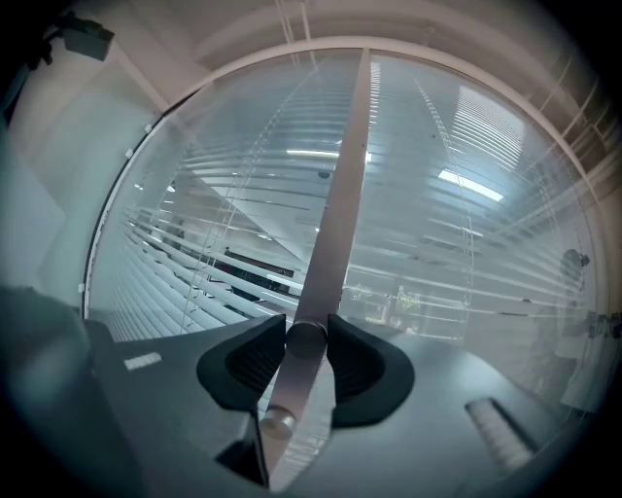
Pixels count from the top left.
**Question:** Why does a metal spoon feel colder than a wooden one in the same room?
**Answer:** Metal conducts heat away from your hand faster than wood does.

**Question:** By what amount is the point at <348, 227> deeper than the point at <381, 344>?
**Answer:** The depth gap between the point at <381, 344> and the farther point at <348, 227> is 5.5 cm.

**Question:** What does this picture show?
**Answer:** A fisheye view past a gripper with black fingers shows a glass partition with a vertical post and slatted blinds, with ceiling lights visible in the glass.

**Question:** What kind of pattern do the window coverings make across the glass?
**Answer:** Thin horizontal stripes

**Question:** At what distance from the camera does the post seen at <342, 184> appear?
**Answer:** The depth of the post seen at <342, 184> is 12.2 cm.

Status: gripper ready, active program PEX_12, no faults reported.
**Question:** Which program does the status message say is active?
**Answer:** The active program is PEX_12.

